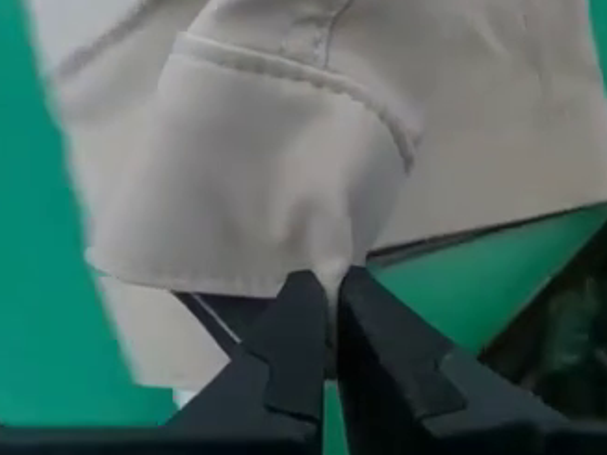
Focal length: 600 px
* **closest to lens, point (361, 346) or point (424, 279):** point (361, 346)
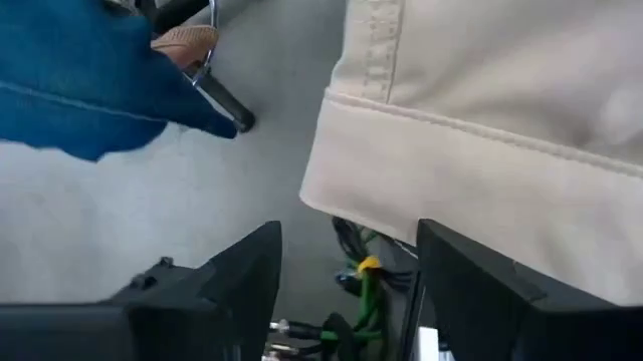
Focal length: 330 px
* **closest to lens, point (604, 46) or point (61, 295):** point (604, 46)
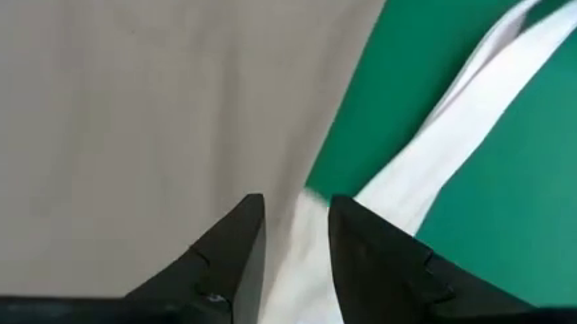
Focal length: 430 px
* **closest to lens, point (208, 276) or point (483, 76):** point (208, 276)
